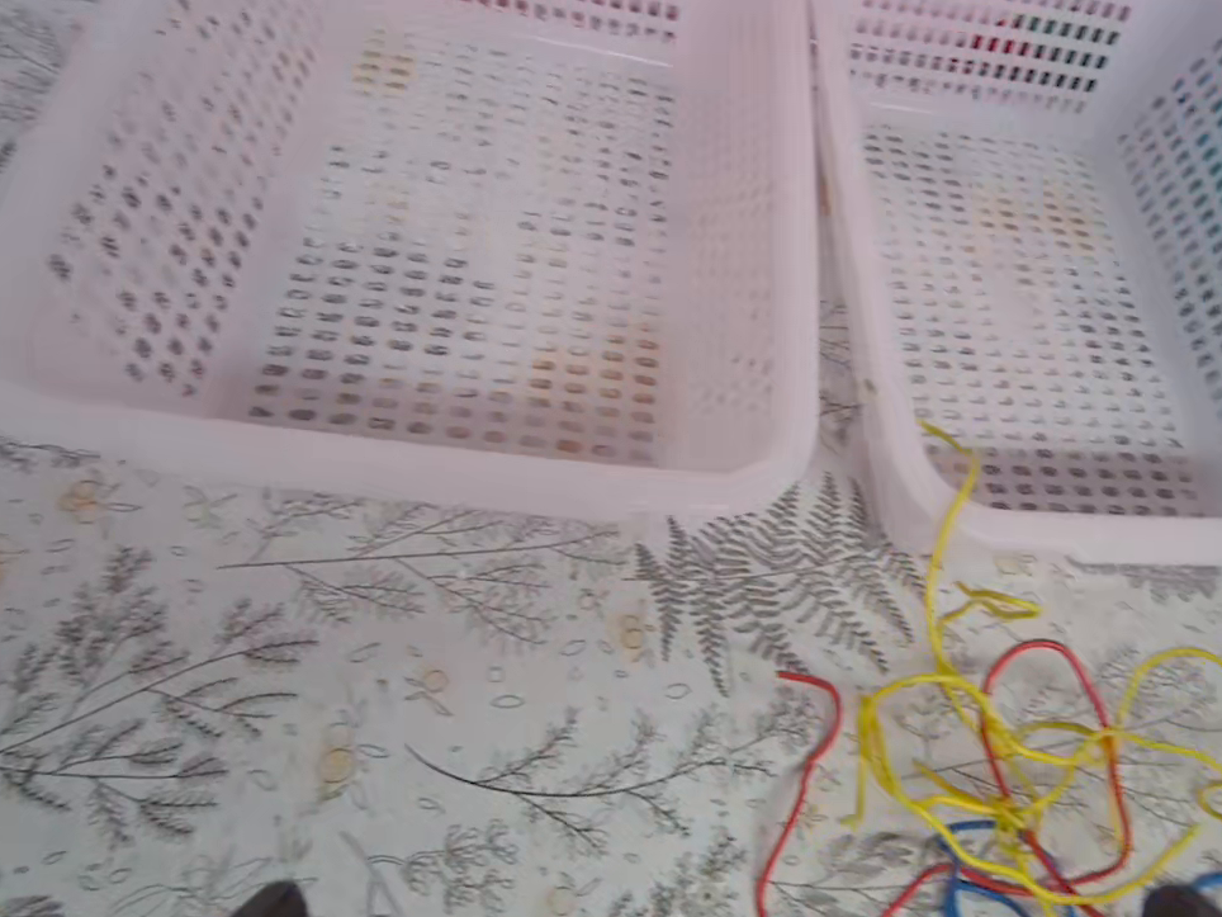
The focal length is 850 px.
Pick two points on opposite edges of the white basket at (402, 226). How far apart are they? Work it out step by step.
Real size: about 26.6 cm
Edges: (53, 96), (811, 178)
Size in pixels = sqrt((811 - 53)^2 + (178 - 96)^2) = 762 px
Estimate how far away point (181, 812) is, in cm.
29.3
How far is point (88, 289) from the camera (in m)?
0.29
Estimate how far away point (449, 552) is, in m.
0.35
